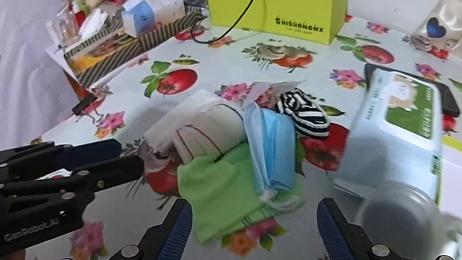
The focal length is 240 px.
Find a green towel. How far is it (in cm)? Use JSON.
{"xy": [219, 192], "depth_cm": 20.8}
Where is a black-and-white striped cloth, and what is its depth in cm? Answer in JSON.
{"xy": [311, 120], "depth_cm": 24.5}
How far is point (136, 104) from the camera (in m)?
0.324
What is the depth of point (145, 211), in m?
0.212
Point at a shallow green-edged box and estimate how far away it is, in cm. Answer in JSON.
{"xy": [308, 15], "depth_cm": 37.5}
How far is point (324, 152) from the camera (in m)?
0.243
